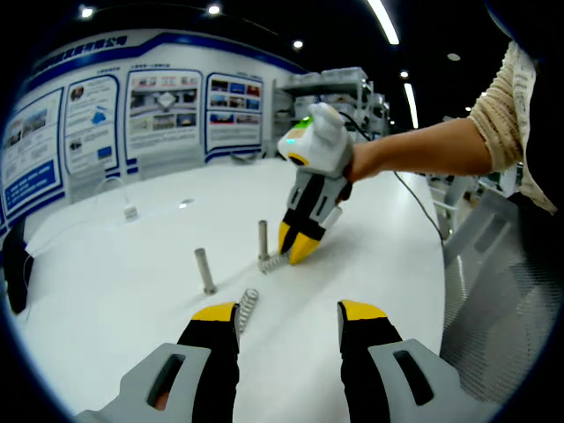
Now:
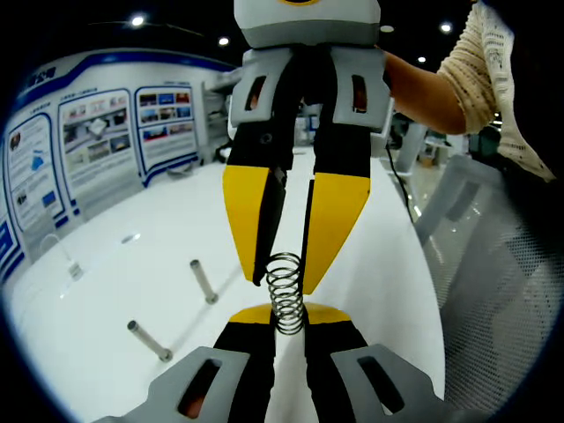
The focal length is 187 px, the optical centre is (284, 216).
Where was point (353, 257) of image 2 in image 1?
[385, 257]
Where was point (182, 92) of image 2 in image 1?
[254, 85]
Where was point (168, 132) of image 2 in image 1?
[235, 120]
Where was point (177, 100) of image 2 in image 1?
[248, 91]
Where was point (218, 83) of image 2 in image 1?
[289, 84]
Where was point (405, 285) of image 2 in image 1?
[421, 288]
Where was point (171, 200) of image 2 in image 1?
[233, 180]
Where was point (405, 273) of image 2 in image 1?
[424, 280]
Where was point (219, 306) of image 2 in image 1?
[269, 264]
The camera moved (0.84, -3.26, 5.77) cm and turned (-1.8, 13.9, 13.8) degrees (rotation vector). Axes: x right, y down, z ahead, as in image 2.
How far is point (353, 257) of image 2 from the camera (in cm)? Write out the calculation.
Same point in image 1: (385, 257)
Lens distortion: too large to triangulate
Depth by eye ≈ 24.4 cm
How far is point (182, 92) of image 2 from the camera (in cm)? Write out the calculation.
Same point in image 1: (254, 85)
Lens distortion: too large to triangulate
Depth by eye ≈ 187.0 cm
